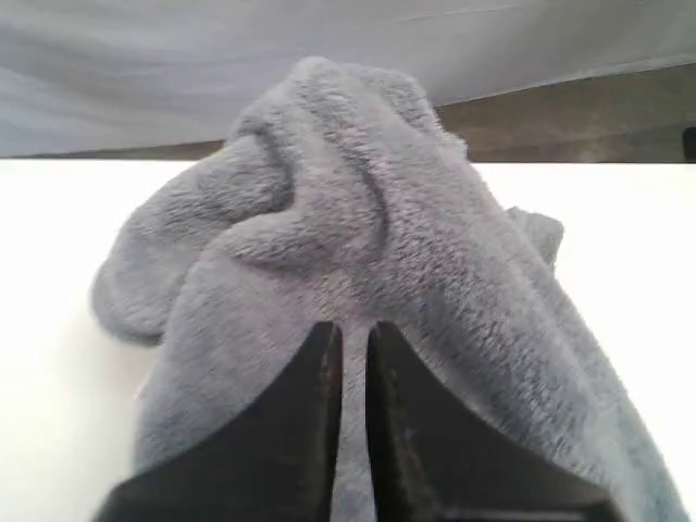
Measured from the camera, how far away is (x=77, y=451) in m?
0.293

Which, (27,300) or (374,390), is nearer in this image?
(374,390)

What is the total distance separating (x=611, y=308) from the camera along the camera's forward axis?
0.279 m

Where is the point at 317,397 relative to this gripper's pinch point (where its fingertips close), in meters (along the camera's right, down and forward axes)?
(-0.006, -0.009, -0.037)

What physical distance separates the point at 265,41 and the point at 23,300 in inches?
27.32

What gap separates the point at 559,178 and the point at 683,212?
2.61 inches

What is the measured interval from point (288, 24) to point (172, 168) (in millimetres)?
609

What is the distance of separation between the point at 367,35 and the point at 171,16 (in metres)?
0.320

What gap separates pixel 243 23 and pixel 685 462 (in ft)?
2.764

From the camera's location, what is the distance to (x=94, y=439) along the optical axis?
0.294m

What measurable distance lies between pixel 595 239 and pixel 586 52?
88.2 cm

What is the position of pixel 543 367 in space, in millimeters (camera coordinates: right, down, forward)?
(59, 39, 163)

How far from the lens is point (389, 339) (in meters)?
0.106

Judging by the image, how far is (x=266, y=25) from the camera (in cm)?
88.7

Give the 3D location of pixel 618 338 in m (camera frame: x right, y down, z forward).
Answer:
(0.137, 0.050, 0.272)

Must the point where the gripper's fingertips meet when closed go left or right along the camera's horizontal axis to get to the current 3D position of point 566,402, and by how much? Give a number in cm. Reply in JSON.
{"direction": "right", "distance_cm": 6.4}

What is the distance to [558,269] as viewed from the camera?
0.955 feet

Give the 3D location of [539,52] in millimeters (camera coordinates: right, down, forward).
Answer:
(362, -350, 1013)

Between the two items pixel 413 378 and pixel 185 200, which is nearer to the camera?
pixel 413 378

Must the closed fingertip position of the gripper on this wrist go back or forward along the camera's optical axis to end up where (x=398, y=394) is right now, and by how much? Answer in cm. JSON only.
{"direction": "back", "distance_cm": 3.6}

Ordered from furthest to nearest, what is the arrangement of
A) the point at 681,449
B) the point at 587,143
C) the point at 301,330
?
the point at 587,143, the point at 681,449, the point at 301,330

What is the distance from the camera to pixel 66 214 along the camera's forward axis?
0.358m

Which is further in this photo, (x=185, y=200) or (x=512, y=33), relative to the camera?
(x=512, y=33)

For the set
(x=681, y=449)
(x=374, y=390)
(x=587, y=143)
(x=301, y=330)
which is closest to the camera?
(x=374, y=390)

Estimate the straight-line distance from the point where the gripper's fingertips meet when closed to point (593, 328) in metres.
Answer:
0.200

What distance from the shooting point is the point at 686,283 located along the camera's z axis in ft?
0.920

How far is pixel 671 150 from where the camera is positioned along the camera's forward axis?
44.86 inches
